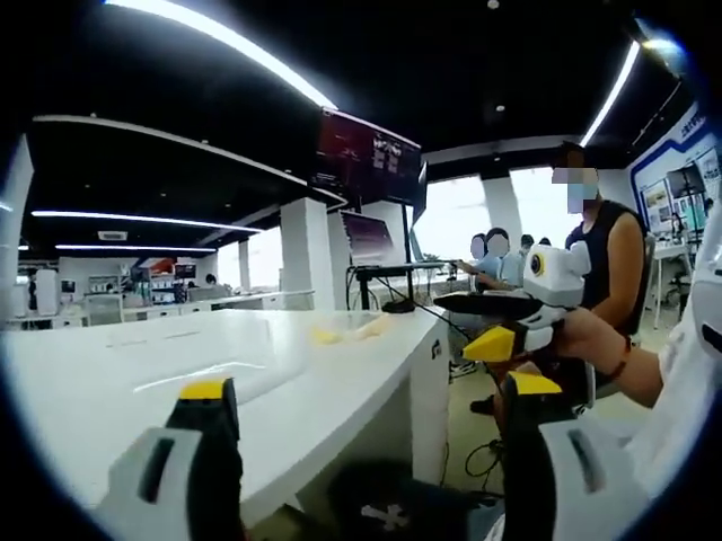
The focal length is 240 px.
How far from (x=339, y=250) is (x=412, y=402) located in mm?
4883

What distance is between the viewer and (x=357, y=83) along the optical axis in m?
2.042

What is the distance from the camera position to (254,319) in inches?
29.98

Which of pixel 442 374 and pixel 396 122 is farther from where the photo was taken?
pixel 396 122

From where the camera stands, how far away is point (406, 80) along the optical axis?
6.693 ft

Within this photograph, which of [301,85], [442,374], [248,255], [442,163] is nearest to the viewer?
[442,374]

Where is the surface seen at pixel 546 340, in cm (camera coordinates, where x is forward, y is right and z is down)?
(17.7, 17.7, 7.1)

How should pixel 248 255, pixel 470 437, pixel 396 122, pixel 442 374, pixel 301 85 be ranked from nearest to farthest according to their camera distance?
1. pixel 442 374
2. pixel 470 437
3. pixel 301 85
4. pixel 396 122
5. pixel 248 255

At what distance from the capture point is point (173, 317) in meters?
0.809

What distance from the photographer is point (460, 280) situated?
210.1cm

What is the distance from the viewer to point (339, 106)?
84.46 inches

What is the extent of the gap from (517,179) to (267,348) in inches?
199.68

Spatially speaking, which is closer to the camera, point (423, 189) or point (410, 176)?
point (410, 176)

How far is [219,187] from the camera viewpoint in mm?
3455

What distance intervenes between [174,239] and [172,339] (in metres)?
5.911

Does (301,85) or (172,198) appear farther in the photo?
(172,198)

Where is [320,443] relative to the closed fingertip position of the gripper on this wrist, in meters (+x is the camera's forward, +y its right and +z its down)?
(0.004, -0.029, 0.069)

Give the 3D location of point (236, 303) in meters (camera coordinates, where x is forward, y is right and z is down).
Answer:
(3.032, -1.872, 0.494)

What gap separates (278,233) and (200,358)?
543.0 cm

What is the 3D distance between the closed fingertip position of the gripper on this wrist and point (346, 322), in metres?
0.476

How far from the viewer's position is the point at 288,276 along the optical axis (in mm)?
4520

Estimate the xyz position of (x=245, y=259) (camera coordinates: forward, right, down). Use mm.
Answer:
(5434, -3048, -239)

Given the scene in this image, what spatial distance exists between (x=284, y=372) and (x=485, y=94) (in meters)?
3.446

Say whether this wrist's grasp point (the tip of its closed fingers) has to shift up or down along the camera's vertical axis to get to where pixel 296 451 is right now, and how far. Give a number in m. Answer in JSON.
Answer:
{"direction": "down", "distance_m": 0.069}

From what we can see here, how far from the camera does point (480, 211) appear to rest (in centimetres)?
418.7

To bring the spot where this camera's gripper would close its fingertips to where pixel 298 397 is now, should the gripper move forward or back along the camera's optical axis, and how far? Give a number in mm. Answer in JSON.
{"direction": "forward", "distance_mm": 76}

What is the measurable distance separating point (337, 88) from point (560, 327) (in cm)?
285.0
